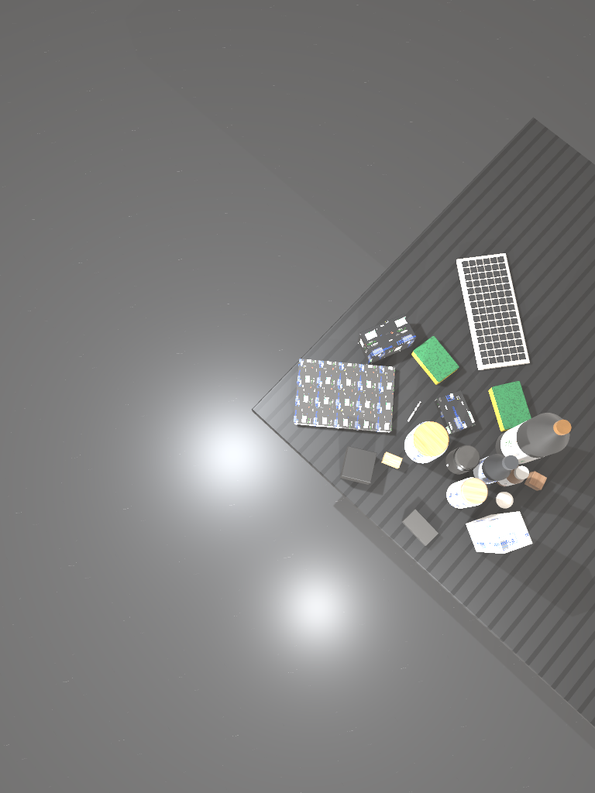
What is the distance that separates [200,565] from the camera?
242.4cm

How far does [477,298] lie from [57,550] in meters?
1.762

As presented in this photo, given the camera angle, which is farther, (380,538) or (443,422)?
(380,538)

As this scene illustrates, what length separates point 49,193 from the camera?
2746 mm

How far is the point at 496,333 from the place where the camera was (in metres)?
1.660

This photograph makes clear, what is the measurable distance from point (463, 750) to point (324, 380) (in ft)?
5.044

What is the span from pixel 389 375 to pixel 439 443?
0.753 ft

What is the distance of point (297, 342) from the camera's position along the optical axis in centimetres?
261.0

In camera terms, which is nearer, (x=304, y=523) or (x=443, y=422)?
(x=443, y=422)

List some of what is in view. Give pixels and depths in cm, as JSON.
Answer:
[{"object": "sponge", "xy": [435, 360], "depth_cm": 162.7}]

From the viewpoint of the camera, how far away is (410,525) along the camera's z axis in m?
1.553

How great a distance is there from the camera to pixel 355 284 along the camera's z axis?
2663 mm

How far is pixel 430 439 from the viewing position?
1.495 m

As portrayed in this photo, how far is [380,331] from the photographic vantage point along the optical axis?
159.8cm

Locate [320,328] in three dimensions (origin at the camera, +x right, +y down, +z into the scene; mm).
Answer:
(92, -273, 2623)

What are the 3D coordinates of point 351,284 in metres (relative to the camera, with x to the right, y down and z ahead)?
(0.220, -0.458, 2.663)

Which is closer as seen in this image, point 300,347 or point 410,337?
point 410,337

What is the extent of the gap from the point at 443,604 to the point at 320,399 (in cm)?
119.1
